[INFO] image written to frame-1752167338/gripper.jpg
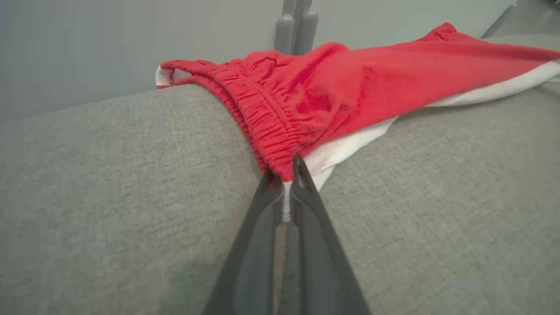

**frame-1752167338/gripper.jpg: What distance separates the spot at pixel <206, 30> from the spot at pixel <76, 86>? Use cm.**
21.9

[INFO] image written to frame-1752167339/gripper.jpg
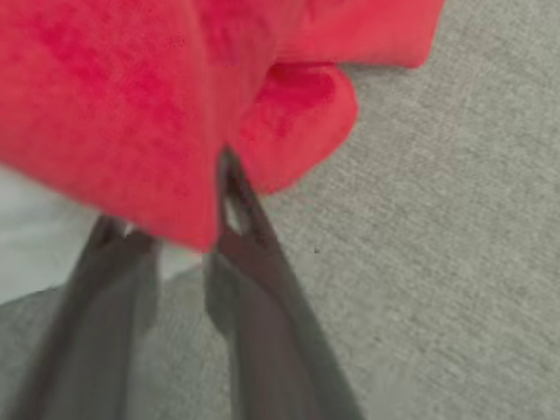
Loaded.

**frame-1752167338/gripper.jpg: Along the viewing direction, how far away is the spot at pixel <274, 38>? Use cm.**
42.0

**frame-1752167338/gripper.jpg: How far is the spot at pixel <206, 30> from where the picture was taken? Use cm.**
35.2

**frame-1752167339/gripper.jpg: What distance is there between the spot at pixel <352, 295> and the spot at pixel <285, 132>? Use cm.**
3.6

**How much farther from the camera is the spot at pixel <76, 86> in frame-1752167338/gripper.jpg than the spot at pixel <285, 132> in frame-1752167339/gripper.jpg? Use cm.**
20.1

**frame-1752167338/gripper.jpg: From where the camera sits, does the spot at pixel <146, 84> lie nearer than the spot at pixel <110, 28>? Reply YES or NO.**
NO

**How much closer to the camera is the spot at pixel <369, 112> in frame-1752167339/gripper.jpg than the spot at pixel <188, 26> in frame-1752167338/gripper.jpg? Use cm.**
19.9

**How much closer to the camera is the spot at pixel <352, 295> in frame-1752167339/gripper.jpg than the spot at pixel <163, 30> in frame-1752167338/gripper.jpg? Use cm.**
19.6

